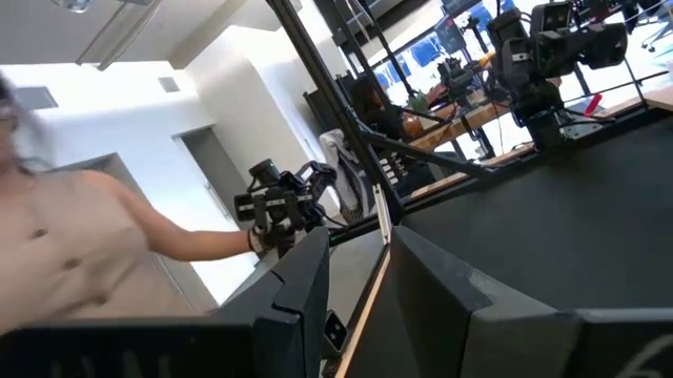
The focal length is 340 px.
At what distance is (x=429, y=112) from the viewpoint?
6.917ft

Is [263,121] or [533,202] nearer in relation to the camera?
[533,202]

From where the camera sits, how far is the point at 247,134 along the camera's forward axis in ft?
14.646

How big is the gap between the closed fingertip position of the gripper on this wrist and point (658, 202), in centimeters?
49.9

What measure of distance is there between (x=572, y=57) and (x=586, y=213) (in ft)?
0.739

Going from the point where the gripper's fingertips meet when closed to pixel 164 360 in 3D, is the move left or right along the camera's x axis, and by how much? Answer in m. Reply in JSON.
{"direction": "left", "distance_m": 0.029}

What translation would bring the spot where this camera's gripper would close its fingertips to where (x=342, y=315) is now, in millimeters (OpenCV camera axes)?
(2, 203, 489)

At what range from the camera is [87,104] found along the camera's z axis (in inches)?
135.49

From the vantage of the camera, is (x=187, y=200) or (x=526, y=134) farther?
(x=187, y=200)

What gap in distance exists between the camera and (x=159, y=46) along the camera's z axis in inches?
163.11

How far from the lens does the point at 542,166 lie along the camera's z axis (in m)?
0.701

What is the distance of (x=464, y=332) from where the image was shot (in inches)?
2.40

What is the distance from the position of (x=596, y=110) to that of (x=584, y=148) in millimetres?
82

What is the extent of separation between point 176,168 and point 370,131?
3679 millimetres

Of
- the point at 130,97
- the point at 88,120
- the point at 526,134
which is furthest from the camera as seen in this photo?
the point at 130,97

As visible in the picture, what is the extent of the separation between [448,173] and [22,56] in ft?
12.811

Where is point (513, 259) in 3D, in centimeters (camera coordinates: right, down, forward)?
(24.8, 9.9, 47.3)

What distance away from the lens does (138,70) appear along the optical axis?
13.347 feet

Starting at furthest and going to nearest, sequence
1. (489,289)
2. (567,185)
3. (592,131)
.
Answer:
(592,131) > (567,185) > (489,289)

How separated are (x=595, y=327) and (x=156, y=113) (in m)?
4.617

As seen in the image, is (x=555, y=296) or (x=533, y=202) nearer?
(x=555, y=296)

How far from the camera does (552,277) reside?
1.314 ft

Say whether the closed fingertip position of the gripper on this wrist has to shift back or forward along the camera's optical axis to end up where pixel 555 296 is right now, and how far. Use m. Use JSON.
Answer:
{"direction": "forward", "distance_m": 0.262}

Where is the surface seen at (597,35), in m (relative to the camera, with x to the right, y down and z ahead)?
(0.363, -0.213, 0.468)

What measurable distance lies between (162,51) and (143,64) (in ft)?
0.947

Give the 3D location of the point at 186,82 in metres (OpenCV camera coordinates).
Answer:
(-1.976, -1.422, 4.541)

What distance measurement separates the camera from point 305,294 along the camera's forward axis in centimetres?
6.5
